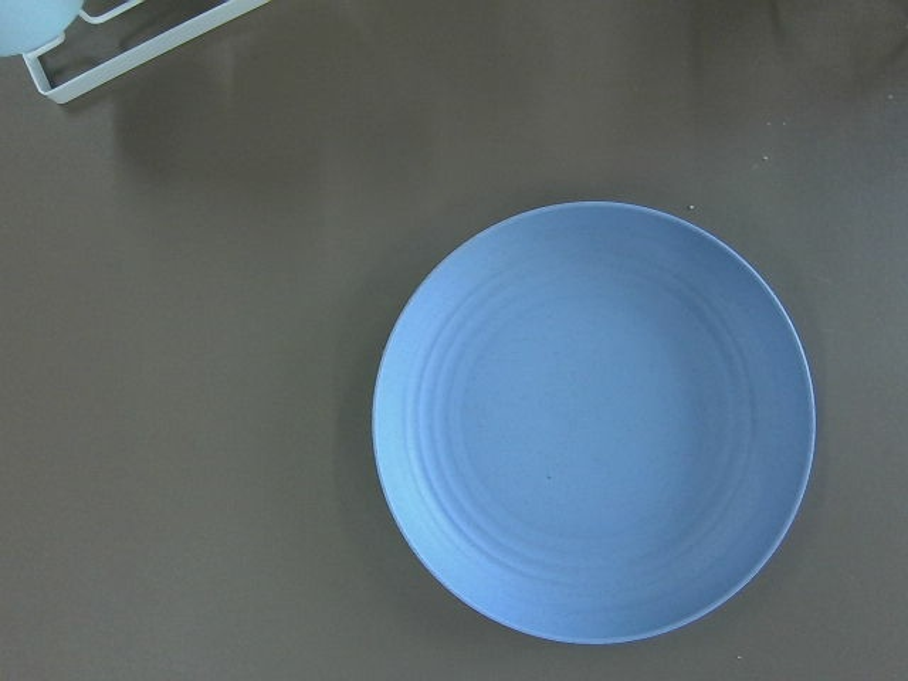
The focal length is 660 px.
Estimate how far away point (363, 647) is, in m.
0.367
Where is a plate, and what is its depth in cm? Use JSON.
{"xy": [593, 417], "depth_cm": 36.2}
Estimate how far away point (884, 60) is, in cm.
36.5
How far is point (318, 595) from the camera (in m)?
0.368
